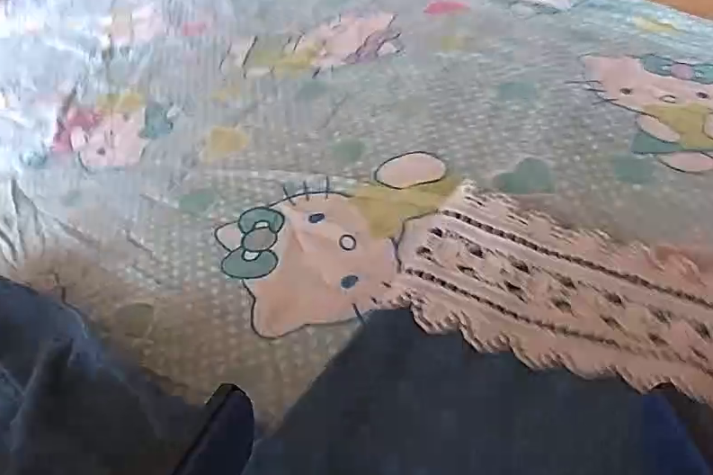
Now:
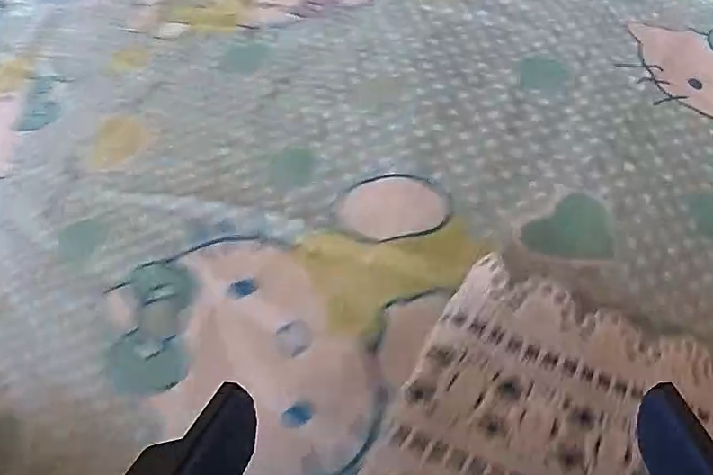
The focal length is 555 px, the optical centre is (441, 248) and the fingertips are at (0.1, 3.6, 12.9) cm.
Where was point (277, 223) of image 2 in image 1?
[339, 182]
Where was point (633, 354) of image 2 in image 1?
[555, 233]
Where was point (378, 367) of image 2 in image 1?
[400, 252]
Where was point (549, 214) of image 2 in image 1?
[511, 170]
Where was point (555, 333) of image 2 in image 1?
[505, 220]
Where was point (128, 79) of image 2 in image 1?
[228, 105]
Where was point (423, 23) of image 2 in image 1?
[436, 63]
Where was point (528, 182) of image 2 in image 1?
[499, 153]
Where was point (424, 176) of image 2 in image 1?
[433, 152]
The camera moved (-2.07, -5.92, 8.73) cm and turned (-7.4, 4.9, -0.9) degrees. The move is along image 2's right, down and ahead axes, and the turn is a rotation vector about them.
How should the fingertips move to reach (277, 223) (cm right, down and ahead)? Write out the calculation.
Same point in image 1: (339, 182)
Lens distortion: small
With the camera's turn undone = (339, 182) rotated by (7.4, -4.9, 0.9) degrees = (287, 104)
Parallax in y = 104 - 223 = -119 px
Pixels from centre = 104 - 248 = -144 px
Depth = (focal length * move down - pixels from centre * move ahead) / parallax = (555 * (-5.92) - (-144) * 8.73) / (-119) = (-3285.6 - (-1257.12)) / (-119) = -2028.48 / (-119) = 17.0 cm
Right of the camera = (x - centre x) * depth / focal length = (277 - 441) * 17.0 / 555 = -5.0 cm
Down from the camera = (y - centre y) * depth / focal length = (223 - 248) * 17.0 / 555 = -0.8 cm
From the fingertips = (right, down, depth) - fingertips = (-5.0, -0.8, 17.0) - (0.1, 3.6, 12.9) = (-5.1, -4.4, 4.1) cm
Between the fingers? no
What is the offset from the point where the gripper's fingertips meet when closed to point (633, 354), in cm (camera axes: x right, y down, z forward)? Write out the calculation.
Same point in image 1: (555, 233)
Lens distortion: small
With the camera's turn undone = (555, 233) rotated by (7.4, -4.9, 0.9) degrees = (508, 163)
Parallax in y = 163 - 354 = -191 px
Pixels from centre = 163 - 248 = -85 px
Depth = (focal length * move down - pixels from centre * move ahead) / parallax = (555 * (-5.92) - (-85) * 8.73) / (-191) = (-3285.6 - (-742.05)) / (-191) = -2543.55 / (-191) = 13.3 cm
Right of the camera ~ 4.9 cm
Down from the camera ~ 2.7 cm
From the fingertips = (right, down, depth) - fingertips = (4.9, 2.7, 13.3) - (0.1, 3.6, 12.9) = (4.8, -0.9, 0.4) cm
Between the fingers? maybe
